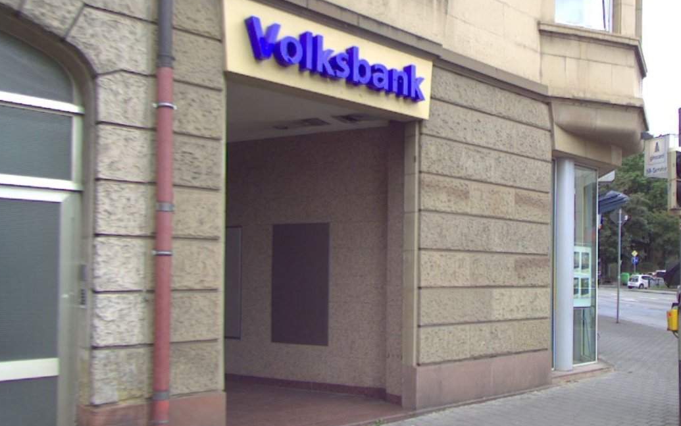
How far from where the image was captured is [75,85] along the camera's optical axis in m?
5.15

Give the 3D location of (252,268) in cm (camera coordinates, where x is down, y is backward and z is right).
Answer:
(69, -838, -109)

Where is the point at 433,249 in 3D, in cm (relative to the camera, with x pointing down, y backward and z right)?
(38, -683, 99)

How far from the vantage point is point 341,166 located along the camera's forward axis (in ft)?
25.6

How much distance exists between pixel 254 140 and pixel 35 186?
384 centimetres

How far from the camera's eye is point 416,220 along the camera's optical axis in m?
6.80

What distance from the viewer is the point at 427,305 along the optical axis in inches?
264

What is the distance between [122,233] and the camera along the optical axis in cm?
493

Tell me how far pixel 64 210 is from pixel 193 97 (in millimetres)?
1245

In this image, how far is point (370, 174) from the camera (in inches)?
299

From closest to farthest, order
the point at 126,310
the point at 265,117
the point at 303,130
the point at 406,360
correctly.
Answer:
the point at 126,310
the point at 406,360
the point at 265,117
the point at 303,130

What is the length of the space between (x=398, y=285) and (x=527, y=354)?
6.61ft

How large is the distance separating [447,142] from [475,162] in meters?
0.46

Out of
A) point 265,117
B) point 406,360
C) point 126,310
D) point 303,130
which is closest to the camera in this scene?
point 126,310

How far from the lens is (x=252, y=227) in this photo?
27.6 ft

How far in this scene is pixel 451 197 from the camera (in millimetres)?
7024

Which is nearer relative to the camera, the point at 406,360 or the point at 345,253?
the point at 406,360

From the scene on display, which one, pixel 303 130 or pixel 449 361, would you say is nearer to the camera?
pixel 449 361

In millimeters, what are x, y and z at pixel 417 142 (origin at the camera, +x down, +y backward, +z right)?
(-703, -6857, 814)

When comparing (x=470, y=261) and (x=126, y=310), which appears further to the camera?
(x=470, y=261)

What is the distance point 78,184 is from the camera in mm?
5016

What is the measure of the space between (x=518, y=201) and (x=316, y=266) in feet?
8.33

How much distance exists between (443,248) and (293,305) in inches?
83.3
